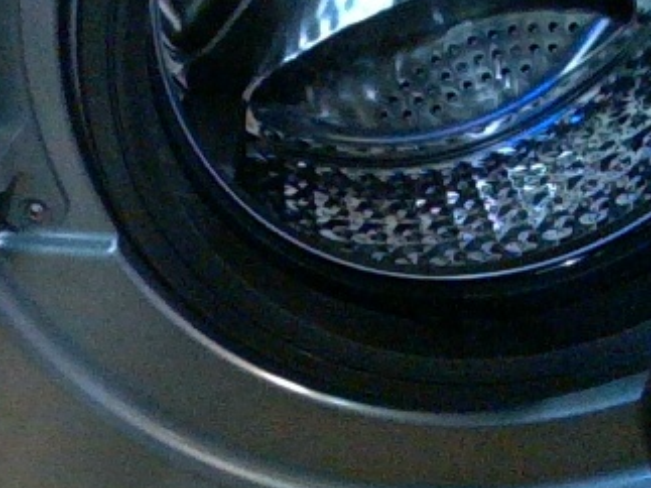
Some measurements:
Tell me the distance from the camera to the spot at x=512, y=130. Tell me briefly.
Close to 29.4 inches.
Give the depth of the spot at x=35, y=206 relative to the camera. Tell me briefly.
Somewhere near 14.2 inches.
Give me the depth of the spot at x=619, y=325. Answer in a sentence.
The camera is 17.1 inches from the spot at x=619, y=325.
In this photo, does the spot at x=333, y=281 lie less than 40 inches from the point the shot was taken from? Write 1 for yes and 0 for no.
1
